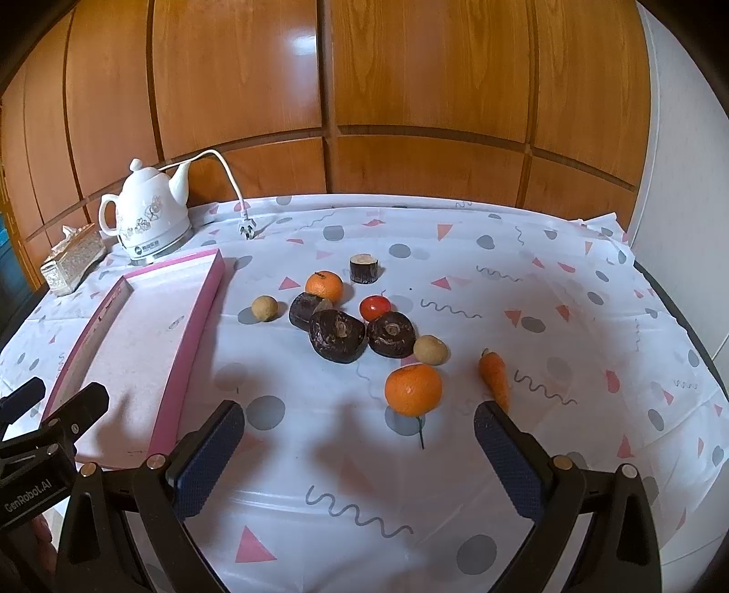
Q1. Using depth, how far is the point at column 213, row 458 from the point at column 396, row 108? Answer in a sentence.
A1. A string stretched from the point at column 213, row 458 to the point at column 396, row 108 would measure 52.8 cm.

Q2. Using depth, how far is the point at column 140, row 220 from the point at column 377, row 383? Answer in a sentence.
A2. A string stretched from the point at column 140, row 220 to the point at column 377, row 383 would measure 47.6 cm.

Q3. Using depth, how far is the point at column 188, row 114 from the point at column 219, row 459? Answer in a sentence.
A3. A string stretched from the point at column 188, row 114 to the point at column 219, row 459 would measure 62.0 cm.

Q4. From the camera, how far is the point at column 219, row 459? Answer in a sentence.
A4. Measured from the camera, the point at column 219, row 459 is 8.0 cm away.

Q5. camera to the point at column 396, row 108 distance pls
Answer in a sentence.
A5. From the viewpoint of this photo, the point at column 396, row 108 is 38.7 cm away.

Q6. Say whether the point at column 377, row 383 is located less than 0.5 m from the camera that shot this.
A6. Yes.

